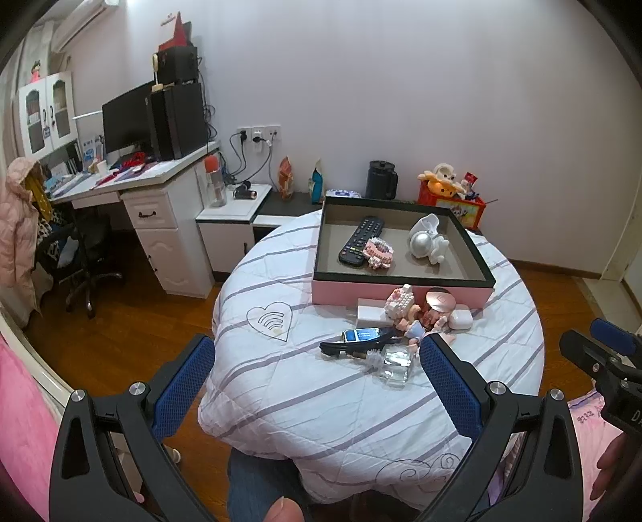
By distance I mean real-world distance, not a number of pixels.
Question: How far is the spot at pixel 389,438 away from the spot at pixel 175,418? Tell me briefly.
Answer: 22.7 cm or so.

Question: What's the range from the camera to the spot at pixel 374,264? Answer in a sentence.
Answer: I'd estimate 38.4 cm.

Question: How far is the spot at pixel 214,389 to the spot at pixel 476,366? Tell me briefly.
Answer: Roughly 35.7 cm.

